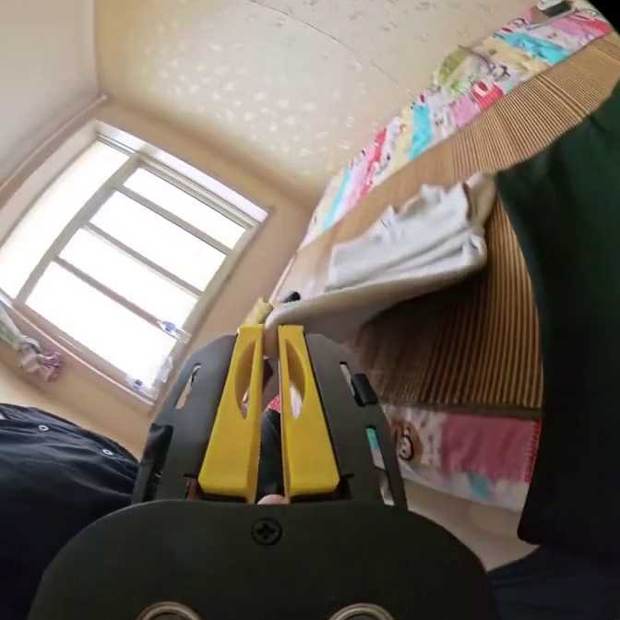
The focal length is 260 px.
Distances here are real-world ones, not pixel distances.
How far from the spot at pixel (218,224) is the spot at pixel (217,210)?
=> 12.8 cm or so.
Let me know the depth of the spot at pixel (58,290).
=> Close to 137.6 cm.
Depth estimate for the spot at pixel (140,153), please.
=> Roughly 175.3 cm from the viewpoint.
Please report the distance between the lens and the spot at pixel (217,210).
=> I'd say 198.4 cm.
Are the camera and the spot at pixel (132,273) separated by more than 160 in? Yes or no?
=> No
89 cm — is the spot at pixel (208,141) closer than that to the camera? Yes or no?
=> No
